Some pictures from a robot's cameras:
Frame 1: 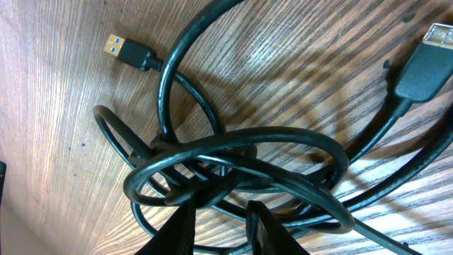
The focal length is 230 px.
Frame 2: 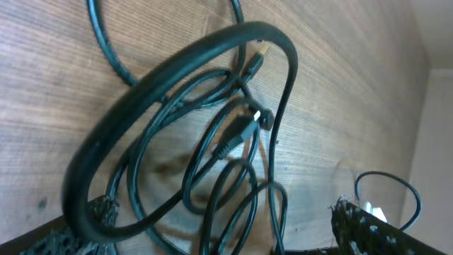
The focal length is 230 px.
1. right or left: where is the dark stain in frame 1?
right
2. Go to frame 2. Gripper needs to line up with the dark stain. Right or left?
left
